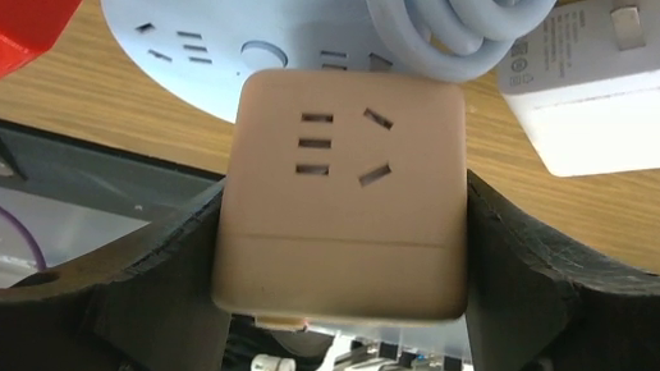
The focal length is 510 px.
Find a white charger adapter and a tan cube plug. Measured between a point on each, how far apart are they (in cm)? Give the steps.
White charger adapter: at (604, 86), depth ≈ 14.1 cm
Tan cube plug: at (343, 220), depth ≈ 11.5 cm
Gap across the image ≈ 7.9 cm
Depth gap = 14.1 − 11.5 = 2.6 cm
Straight-line distance = √(gap across the image² + depth gap²) = √(7.9² + 2.6²) = 8.3 cm
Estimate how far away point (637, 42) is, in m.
0.137
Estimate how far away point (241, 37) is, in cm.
15.0
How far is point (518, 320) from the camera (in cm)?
8.0
